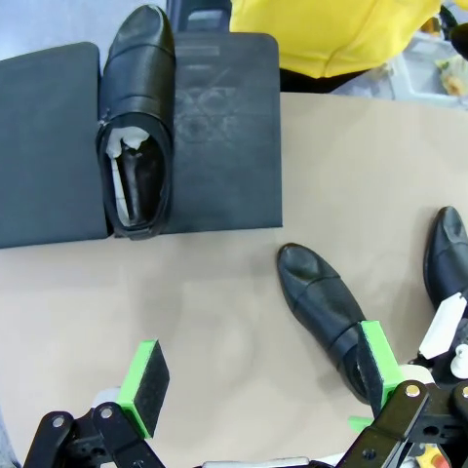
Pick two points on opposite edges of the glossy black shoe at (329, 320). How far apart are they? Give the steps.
Actual span: about 7.5 cm
Opposite edges: (310, 333), (356, 303)
Span in pixels = sqrt((356 - 310)^2 + (333 - 303)^2) = 55 px
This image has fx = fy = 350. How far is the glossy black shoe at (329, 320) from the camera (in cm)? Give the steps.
Depth = focal length * actual span / span in pixels = 350 * 7.5 / 55 = 47.7 cm
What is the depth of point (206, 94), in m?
0.400
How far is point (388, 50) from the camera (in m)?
0.588
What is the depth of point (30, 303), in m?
0.441
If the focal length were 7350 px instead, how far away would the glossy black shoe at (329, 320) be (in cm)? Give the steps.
Depth = focal length * actual span / span in pixels = 7350 * 7.5 / 55 = 1002.3 cm
